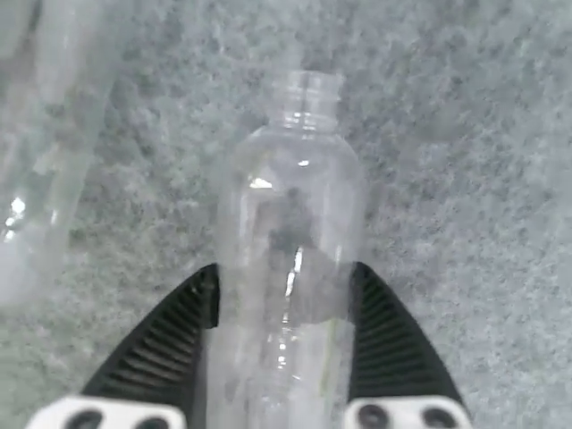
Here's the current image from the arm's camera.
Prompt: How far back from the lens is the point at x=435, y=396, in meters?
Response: approximately 0.080 m

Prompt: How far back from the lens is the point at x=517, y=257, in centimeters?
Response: approximately 15.7 cm

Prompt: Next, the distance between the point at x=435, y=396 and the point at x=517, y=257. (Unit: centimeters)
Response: approximately 9.9 cm

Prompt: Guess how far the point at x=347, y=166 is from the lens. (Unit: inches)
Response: approximately 5.3 in

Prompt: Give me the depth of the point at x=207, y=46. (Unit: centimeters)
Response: approximately 12.6 cm

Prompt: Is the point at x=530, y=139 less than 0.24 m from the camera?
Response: yep

